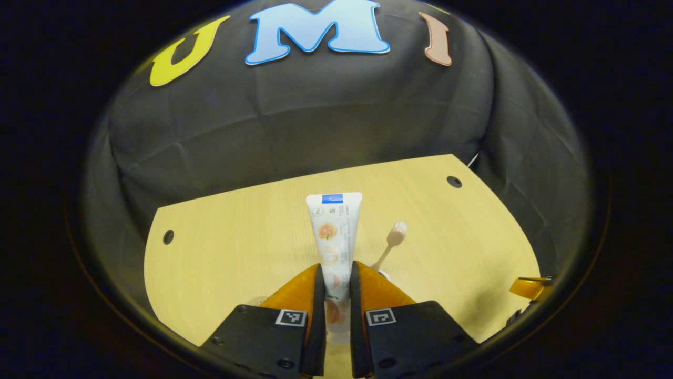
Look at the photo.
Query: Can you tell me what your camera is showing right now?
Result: My gripper is holding a white tube above a light wooden table, with a brush lying on it and large letters on a dark cloth behind.
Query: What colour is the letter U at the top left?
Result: The letter U is yellow.
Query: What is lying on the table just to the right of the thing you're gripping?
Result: A toothbrush-like brush
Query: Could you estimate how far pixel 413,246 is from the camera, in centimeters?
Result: 29.5 cm.
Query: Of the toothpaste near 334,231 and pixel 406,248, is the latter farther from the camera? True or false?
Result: True.
